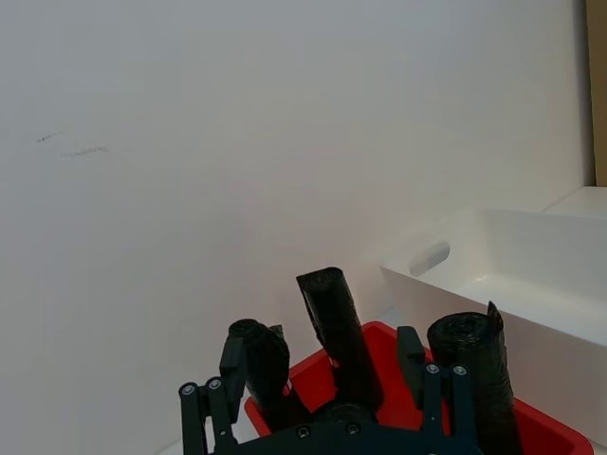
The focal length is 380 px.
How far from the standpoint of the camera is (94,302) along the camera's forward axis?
0.39m

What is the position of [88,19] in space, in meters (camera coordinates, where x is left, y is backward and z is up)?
(0.211, -0.361, 0.198)

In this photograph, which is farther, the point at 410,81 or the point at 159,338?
the point at 410,81

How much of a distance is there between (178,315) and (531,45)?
0.72 metres

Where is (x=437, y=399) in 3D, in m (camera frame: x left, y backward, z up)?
(-0.051, -0.144, -0.069)

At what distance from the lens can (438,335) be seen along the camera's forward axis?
24.2 centimetres

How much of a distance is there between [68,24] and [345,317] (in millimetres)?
389

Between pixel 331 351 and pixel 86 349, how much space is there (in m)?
0.26

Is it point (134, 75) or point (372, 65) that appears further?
point (372, 65)

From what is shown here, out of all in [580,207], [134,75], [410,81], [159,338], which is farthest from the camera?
[580,207]

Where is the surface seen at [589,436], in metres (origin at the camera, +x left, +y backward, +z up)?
(-0.241, -0.315, -0.182)

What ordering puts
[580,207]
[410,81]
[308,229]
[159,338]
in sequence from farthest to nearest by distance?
[580,207], [410,81], [308,229], [159,338]

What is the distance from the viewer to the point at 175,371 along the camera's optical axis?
0.44m

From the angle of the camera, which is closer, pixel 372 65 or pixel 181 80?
pixel 181 80

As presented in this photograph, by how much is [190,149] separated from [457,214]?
386mm

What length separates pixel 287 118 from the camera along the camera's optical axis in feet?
1.53

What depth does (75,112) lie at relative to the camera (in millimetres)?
366

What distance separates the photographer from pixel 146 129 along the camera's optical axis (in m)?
0.40

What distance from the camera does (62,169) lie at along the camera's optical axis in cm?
36.6

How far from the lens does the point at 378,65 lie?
517 mm

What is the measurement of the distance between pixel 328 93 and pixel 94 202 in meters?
0.31

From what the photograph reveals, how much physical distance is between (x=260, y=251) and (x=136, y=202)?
0.16 meters

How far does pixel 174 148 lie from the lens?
0.41 meters
